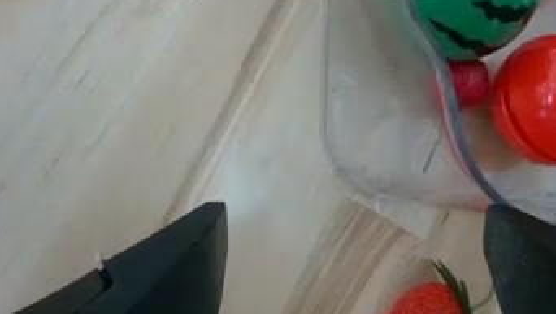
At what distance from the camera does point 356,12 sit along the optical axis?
224mm

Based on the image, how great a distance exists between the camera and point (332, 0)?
222 mm

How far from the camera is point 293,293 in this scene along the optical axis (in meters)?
0.207

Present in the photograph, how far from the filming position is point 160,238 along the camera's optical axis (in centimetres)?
8.8

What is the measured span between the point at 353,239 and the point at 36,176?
0.396 ft

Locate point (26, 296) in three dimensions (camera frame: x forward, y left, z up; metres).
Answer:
(0.185, 0.084, -0.047)

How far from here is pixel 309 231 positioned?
0.692 feet

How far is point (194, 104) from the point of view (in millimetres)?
204

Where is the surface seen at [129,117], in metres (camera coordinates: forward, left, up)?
(0.197, 0.055, 0.015)

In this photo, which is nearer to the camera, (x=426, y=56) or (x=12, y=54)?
(x=12, y=54)

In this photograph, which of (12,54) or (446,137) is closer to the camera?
(12,54)

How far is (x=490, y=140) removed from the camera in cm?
23.4

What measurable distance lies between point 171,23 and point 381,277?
0.132 m

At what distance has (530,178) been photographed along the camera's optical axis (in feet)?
0.785

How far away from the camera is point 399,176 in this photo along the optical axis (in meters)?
0.222

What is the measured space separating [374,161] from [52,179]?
0.124 meters

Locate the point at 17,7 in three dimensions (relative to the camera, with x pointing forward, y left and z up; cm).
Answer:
(19.1, 9.3, 5.4)

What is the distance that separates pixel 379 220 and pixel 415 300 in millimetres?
35

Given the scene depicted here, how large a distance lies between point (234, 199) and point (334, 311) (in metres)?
0.060

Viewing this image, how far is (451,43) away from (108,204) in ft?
0.451

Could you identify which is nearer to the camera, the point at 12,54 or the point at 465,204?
the point at 12,54
